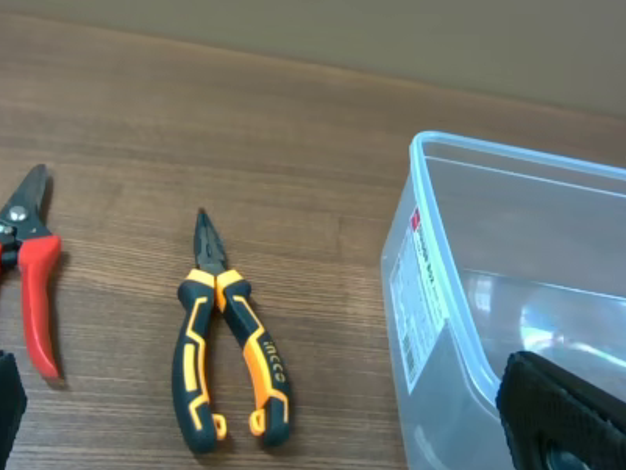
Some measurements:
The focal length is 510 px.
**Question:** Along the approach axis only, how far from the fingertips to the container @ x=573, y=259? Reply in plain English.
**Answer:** The approach depth from the fingertips to the container @ x=573, y=259 is about 22 centimeters.

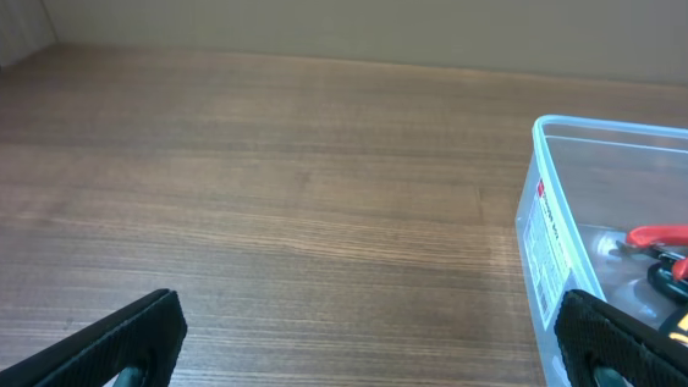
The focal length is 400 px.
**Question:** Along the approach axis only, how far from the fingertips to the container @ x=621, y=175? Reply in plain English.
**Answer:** The approach depth from the fingertips to the container @ x=621, y=175 is about 20 centimeters.

